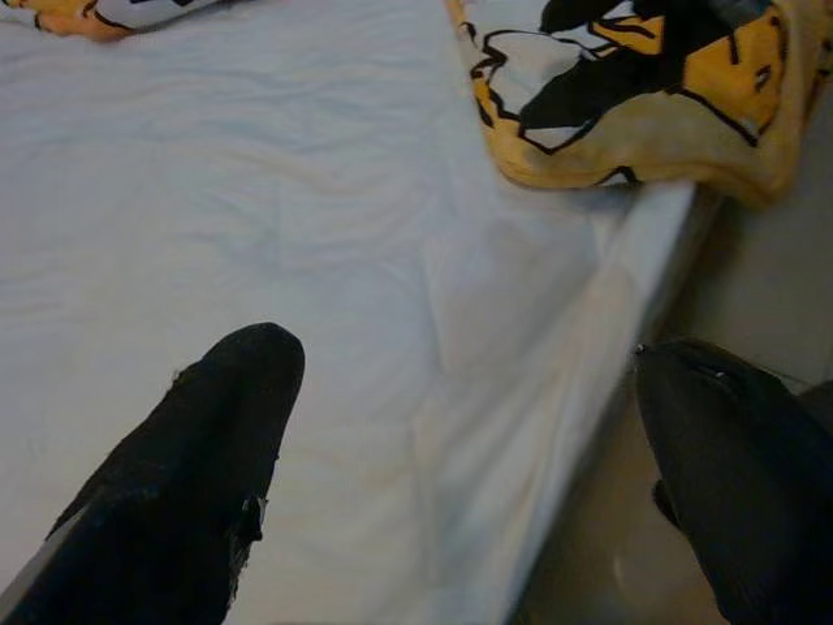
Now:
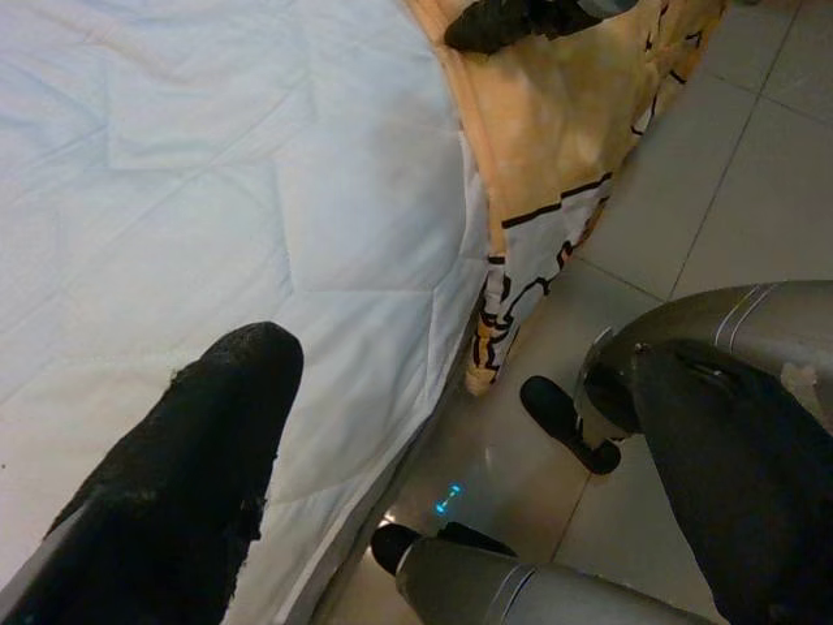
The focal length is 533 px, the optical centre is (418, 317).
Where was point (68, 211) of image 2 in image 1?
[247, 305]
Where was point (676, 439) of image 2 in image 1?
on the gripper
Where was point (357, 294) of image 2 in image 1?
[501, 372]
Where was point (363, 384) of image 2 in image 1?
[512, 461]
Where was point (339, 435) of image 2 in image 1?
[490, 513]
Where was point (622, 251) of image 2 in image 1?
[752, 335]
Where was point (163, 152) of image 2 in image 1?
[324, 252]
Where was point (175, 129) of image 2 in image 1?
[333, 232]
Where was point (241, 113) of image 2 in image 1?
[389, 215]
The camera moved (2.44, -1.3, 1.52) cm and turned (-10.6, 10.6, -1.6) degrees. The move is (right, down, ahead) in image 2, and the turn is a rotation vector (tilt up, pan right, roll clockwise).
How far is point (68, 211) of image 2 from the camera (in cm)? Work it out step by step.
Same point in image 1: (247, 305)
Lens distortion: small
Corrected for the turn = (247, 305) rotated by (10.6, -10.6, 1.6) degrees = (126, 192)
Shift in x = 126 - 68 = 58 px
Pixels from centre = 126 - 418 = -292 px
Depth = (focal length * move right - pixels from centre * move ahead) / shift = (533 * 2.44 - (-292) * 1.52) / 58 = (1300.52 - (-443.84)) / 58 = 1744.36 / 58 = 30.1 cm
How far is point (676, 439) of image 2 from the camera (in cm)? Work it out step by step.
Same point in image 1: it moves with the camera, so can't triangulate
Depth by eye ≈ 8.3 cm
